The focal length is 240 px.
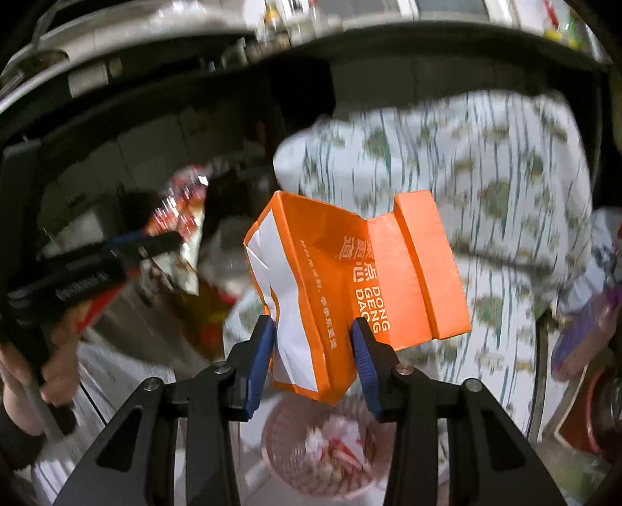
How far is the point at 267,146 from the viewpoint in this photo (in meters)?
0.810

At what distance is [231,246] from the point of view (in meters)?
0.638

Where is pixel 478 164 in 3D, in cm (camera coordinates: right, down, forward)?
(27.3, -14.6, 30.7)

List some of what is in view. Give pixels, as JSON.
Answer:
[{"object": "pink mesh bin", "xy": [280, 466]}, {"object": "flattened orange carton", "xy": [350, 289]}]

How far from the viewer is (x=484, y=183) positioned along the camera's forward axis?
12.44 inches

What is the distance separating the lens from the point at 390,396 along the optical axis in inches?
2.49

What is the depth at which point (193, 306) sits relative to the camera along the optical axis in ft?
2.123

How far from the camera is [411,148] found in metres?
0.428

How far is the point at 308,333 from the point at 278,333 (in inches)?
0.75

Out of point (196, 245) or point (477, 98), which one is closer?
point (196, 245)

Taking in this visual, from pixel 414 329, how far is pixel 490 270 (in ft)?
1.313

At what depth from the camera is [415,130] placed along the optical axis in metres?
0.399

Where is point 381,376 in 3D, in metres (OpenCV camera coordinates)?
(0.024, 0.042, 0.072)

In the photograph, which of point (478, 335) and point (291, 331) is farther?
point (478, 335)

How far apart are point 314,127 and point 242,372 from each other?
0.637 meters

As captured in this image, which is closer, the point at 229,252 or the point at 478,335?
the point at 478,335

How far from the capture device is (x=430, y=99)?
1.794 feet

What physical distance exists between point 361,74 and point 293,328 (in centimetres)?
81.8
